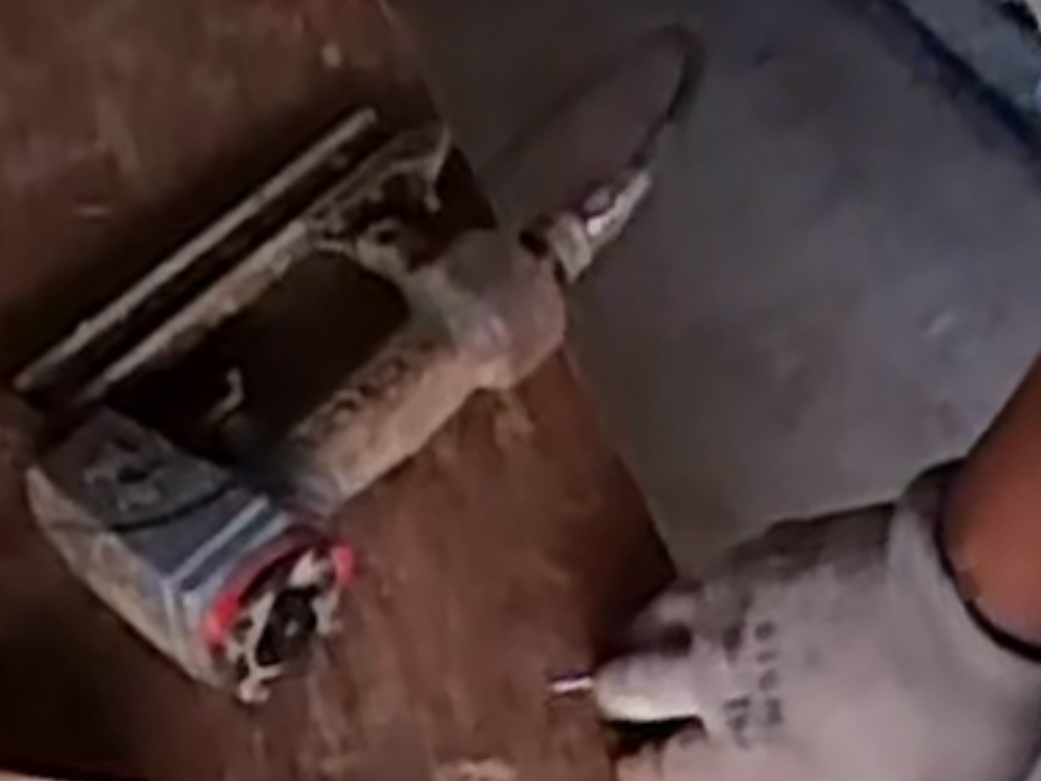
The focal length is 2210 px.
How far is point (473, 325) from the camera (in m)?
0.792
